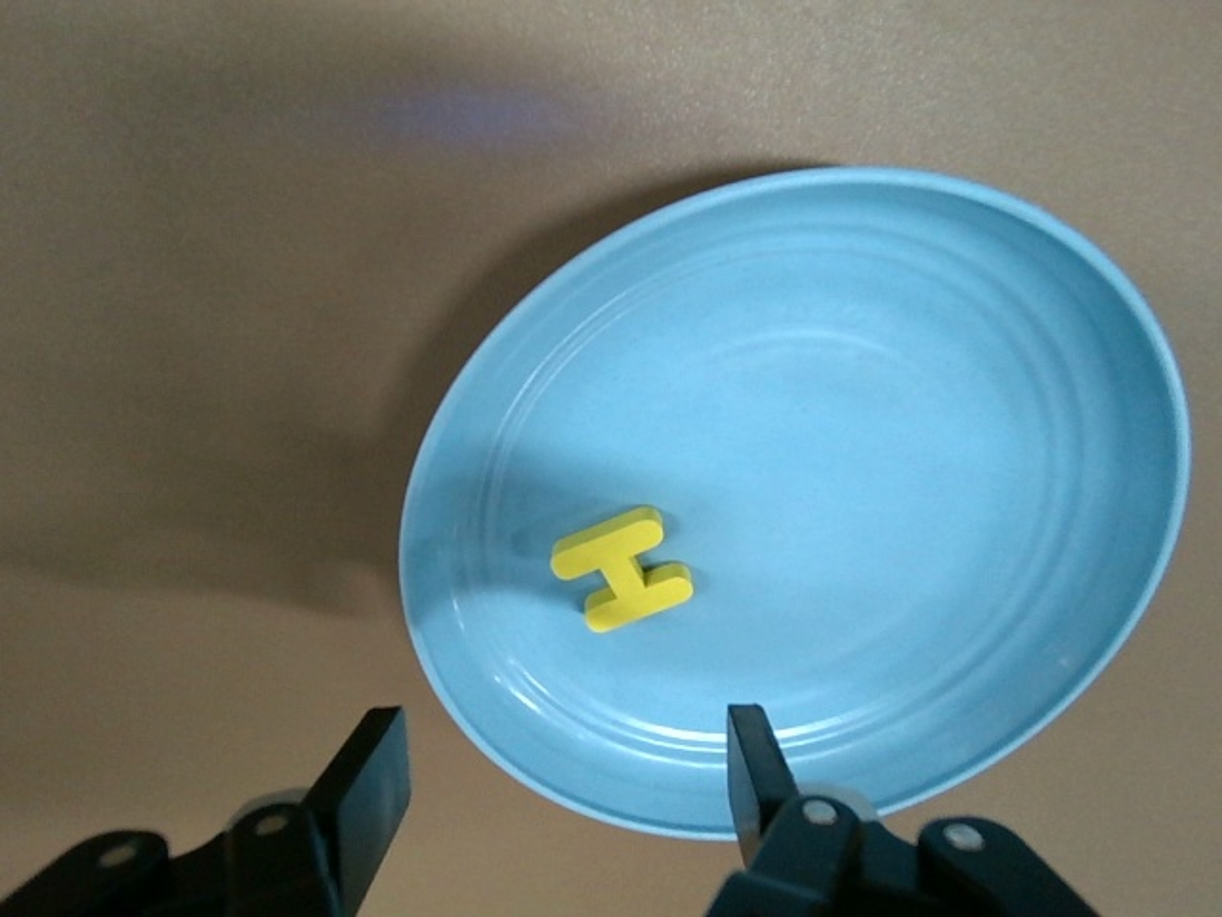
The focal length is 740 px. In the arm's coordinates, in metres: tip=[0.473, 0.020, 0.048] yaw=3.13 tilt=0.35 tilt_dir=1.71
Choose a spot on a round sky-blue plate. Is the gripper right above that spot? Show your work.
Round sky-blue plate: pixel (919, 440)
Where the gripper would land: (564, 602)
Error right in the picture ≈ 0.094 m
Error up in the picture ≈ 0.045 m
Picture right, in the arm's axes = (cos(yaw), sin(yaw)) = (cos(3.13), sin(3.13)) = (-1.000, 0.012)
Picture up, in the arm's axes = (-sin(yaw), cos(yaw)) = (-0.012, -1.000)
Move = error right * picture right + error up * picture up = 0.094 * (-1.000, 0.012) + 0.045 * (-0.012, -1.000) = (-0.095, -0.044) m
Goal = tip + move = (0.473, 0.020) + (-0.095, -0.044) = (0.378, -0.024) m
Distance to move = sqrt((-0.095)^2 + (-0.044)^2) = 0.105 m
Lined up (within 0.02 m)? 0.105 >= 0.02, so no
